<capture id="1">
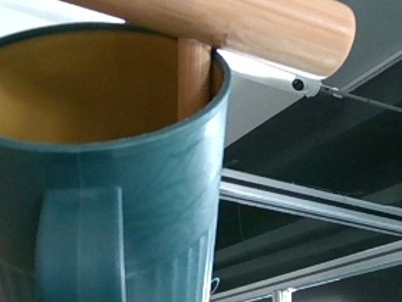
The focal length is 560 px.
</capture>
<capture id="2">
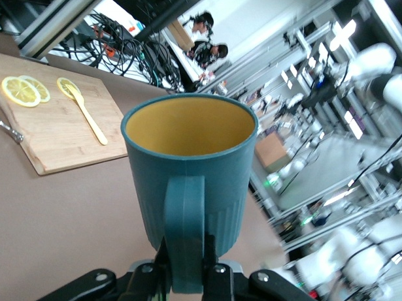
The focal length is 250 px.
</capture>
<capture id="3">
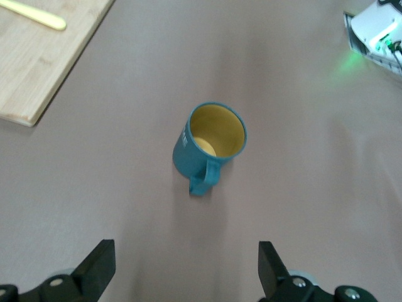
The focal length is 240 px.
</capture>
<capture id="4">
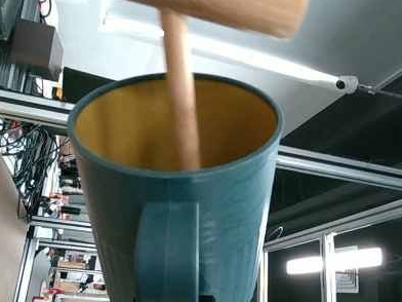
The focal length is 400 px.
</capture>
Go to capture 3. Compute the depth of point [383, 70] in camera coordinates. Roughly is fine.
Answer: 739 mm.
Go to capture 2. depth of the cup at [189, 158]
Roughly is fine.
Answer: 116 mm.
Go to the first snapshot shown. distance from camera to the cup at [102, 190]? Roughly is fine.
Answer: 126 mm.
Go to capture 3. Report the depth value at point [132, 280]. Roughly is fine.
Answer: 290 mm.
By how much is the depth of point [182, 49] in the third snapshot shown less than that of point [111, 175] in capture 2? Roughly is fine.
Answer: 80 mm.
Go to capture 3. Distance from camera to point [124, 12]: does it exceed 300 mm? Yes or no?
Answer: Yes.
